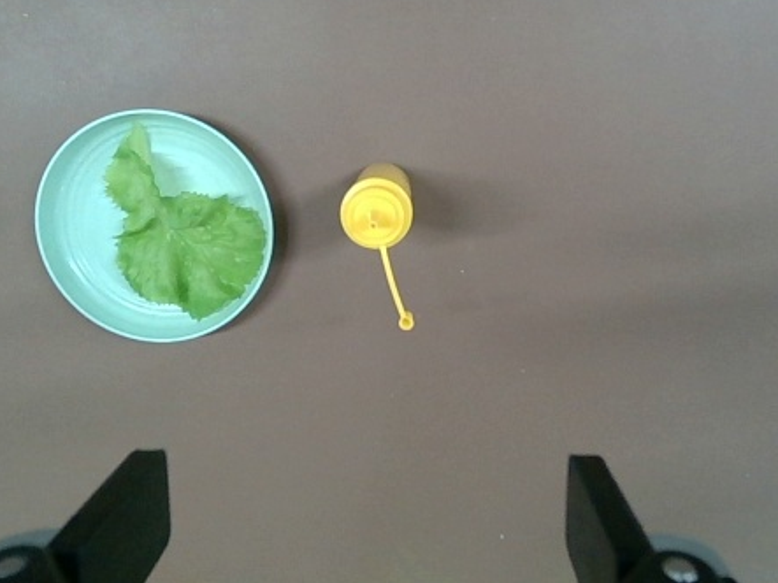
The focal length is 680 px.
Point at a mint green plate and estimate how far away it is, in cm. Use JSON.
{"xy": [197, 158], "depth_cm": 57.2}
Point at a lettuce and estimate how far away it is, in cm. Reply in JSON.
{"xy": [190, 246], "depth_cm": 57.7}
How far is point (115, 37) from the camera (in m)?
0.559
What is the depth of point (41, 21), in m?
0.555
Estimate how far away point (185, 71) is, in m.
0.564
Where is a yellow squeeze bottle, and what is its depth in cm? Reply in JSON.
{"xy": [376, 209], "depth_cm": 43.8}
